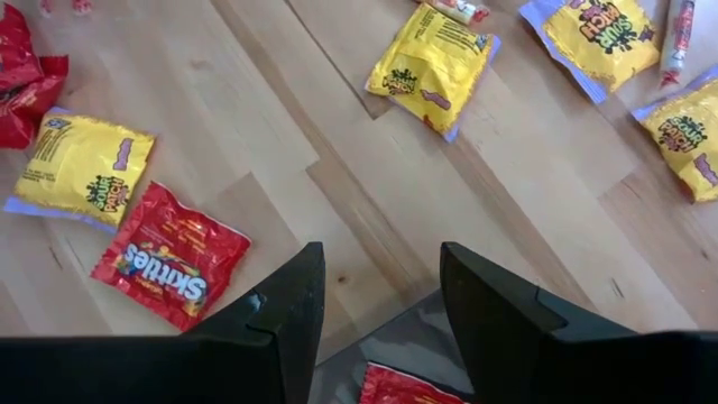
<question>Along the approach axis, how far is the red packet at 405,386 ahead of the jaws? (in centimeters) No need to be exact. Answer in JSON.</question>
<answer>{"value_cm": 7}</answer>
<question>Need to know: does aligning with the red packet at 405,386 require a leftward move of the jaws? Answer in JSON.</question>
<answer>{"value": false}</answer>
